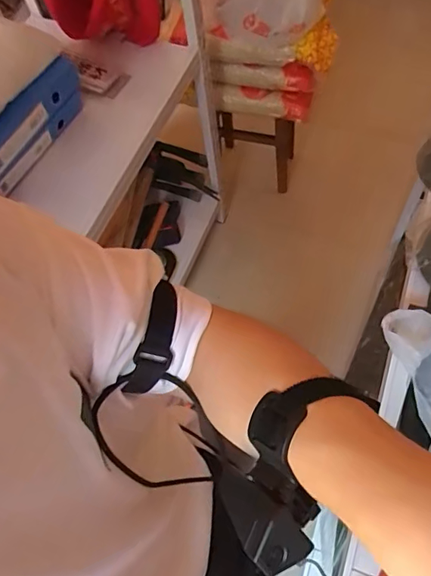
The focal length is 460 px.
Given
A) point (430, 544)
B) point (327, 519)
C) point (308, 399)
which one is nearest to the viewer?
point (430, 544)

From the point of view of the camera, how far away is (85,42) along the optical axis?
1.141 meters

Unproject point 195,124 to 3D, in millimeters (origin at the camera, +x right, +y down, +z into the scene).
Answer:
(-60, -515, 1462)

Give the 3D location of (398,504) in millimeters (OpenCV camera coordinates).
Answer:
(77, 91, 190)

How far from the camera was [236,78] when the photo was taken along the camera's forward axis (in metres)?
1.383

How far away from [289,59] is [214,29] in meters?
0.222

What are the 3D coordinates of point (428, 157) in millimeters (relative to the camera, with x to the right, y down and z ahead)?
(413, -254, 869)

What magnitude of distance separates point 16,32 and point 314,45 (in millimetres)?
731

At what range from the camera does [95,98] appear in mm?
1082

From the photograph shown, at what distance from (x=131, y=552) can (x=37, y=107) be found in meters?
0.856

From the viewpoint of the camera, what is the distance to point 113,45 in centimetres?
114.7

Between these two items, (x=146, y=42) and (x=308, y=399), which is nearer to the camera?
(x=308, y=399)

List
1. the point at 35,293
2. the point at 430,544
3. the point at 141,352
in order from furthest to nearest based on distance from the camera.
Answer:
1. the point at 141,352
2. the point at 35,293
3. the point at 430,544

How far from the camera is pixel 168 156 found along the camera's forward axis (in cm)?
155.2

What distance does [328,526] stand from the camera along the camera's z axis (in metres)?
0.977

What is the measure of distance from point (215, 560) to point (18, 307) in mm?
412

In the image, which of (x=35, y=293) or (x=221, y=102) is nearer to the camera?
(x=35, y=293)

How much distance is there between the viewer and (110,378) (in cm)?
33.7

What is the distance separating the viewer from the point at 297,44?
1.220 meters

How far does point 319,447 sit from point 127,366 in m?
0.160

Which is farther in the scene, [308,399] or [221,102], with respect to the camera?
[221,102]

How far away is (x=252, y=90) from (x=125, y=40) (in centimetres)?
40.1

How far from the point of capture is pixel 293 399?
0.268 metres
